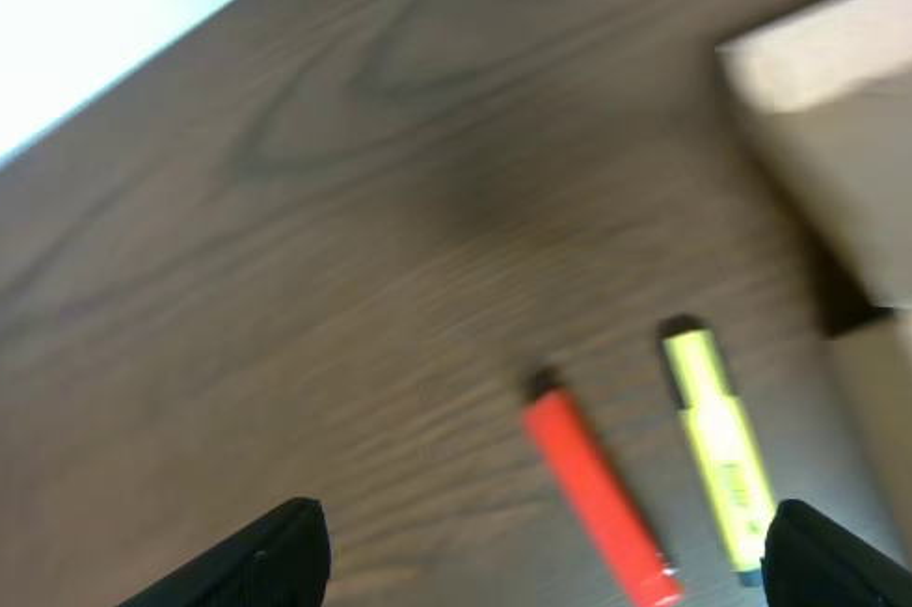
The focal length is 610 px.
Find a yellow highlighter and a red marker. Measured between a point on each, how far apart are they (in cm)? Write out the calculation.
Yellow highlighter: pixel (715, 421), depth ≈ 27.3 cm
Red marker: pixel (592, 488), depth ≈ 26.1 cm
Difference in the image plane ≈ 6.2 cm
Depth difference = 27.3 - 26.1 = 1.2 cm
Straight-line distance = sqrt(difference in the image plane^2 + depth difference^2) = sqrt(6.2^2 + 1.2^2) = 6.3 cm
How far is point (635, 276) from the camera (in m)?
0.302
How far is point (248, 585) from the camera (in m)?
0.072
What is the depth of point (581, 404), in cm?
30.0
